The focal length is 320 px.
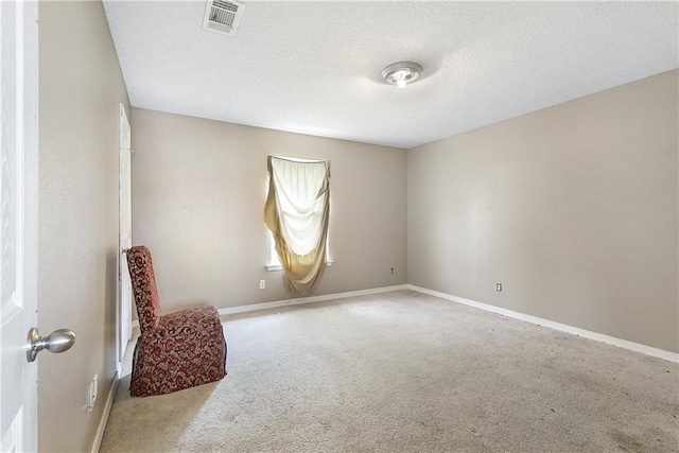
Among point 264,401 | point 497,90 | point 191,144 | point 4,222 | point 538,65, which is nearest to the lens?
point 4,222

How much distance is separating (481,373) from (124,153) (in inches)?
139

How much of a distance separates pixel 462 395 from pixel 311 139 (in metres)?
3.72

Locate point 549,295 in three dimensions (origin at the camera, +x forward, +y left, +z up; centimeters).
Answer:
(361, -235, -77)

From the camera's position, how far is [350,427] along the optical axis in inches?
74.0

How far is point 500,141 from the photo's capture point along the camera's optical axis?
4.12 metres

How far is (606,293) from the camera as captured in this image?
3148 millimetres

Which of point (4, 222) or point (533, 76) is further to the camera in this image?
point (533, 76)

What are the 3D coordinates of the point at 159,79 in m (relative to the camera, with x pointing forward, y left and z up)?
(2.88, 1.61, 1.32)

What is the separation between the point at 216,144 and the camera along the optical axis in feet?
13.3

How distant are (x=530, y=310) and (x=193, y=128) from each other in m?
4.58

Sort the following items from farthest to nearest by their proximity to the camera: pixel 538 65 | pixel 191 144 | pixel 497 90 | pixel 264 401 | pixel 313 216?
pixel 313 216
pixel 191 144
pixel 497 90
pixel 538 65
pixel 264 401

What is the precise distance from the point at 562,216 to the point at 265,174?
11.7 ft

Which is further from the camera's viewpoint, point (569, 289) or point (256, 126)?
point (256, 126)

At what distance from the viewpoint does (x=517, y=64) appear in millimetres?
2607

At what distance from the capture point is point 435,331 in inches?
137

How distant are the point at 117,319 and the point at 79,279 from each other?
118cm

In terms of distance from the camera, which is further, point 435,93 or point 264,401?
point 435,93

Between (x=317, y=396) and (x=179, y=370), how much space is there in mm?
1002

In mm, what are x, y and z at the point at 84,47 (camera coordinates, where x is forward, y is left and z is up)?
(1526, 1211, 851)

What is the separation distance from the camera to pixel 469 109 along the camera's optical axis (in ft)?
12.0

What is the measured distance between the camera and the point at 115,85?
2396 millimetres

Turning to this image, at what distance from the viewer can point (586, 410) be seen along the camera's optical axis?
2041mm
